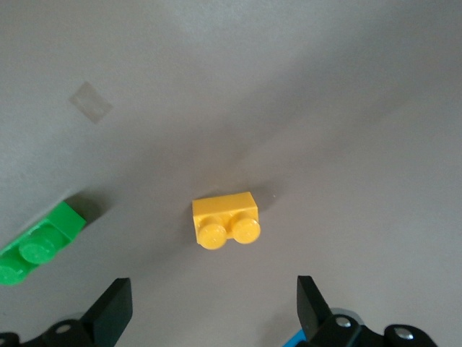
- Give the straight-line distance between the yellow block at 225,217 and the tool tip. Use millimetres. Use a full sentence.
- The yellow block at 225,217 is located 107 millimetres from the end effector's fingertips.
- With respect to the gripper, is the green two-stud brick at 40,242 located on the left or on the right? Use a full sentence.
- To line up with the green two-stud brick at 40,242, the gripper must shift left.
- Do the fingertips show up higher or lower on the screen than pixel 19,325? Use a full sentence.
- In the image, the fingertips appear higher than pixel 19,325.
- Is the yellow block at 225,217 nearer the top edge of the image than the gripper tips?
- Yes.
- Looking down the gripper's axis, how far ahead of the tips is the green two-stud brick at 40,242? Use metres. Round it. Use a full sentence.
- Depth-wise, along the approach, the green two-stud brick at 40,242 lies in front of the fingers by 0.06 metres.
